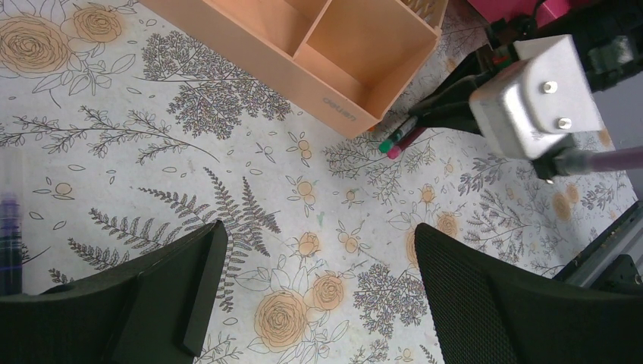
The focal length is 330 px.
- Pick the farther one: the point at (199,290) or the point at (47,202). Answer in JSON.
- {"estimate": "point at (47,202)"}
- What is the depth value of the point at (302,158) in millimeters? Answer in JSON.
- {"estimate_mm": 268}
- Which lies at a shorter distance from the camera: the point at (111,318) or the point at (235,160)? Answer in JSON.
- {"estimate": "point at (111,318)"}
